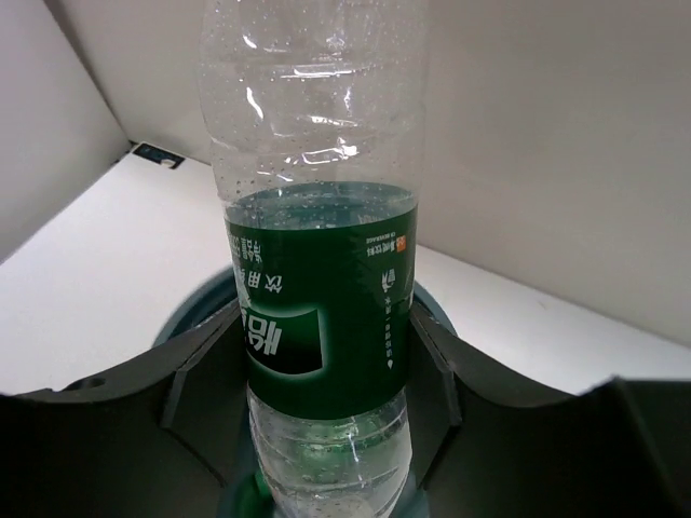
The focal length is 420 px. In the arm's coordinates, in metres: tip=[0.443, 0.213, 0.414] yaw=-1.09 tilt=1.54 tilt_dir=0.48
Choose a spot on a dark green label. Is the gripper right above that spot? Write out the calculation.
Dark green label: pixel (325, 291)
Spot straight below the gripper: (327, 312)
Gap right in the image ≈ 0.002 m
Gap up in the image ≈ -0.013 m, after correcting for the viewing angle (in raw pixels, the point is above the landing spot)
Image right, in the arm's axes = (cos(yaw), sin(yaw)) = (cos(-1.09), sin(-1.09)) = (0.462, -0.887)
Image up, in the arm's axes = (-sin(yaw), cos(yaw)) = (0.887, 0.462)
Move = gap right × image right + gap up × image up = 0.002 × (0.462, -0.887) + (-0.013) × (0.887, 0.462) = (-0.011, -0.008) m
Target = tip + move = (0.443, 0.213) + (-0.011, -0.008) = (0.432, 0.205) m
Distance to move = √((-0.011)² + (-0.008)²) = 0.014 m
Lined up (within 0.02 m)? 0.014 < 0.02, so yes
